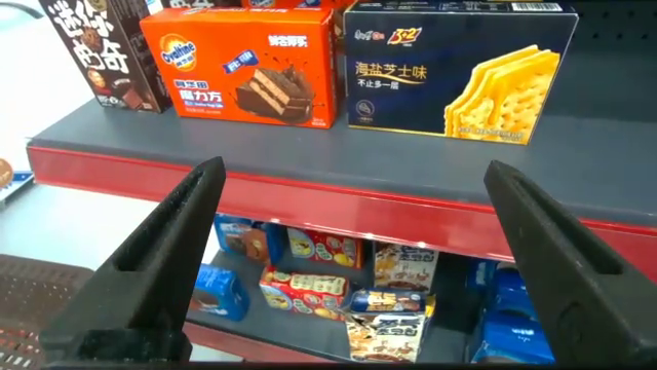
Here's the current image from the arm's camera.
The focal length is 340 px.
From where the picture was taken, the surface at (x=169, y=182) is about 29.9 centimeters away.
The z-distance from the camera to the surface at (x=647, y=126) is 29.5 centimeters.
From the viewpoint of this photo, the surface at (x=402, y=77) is 26.8 centimeters away.
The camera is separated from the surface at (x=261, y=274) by 60.9 centimeters.
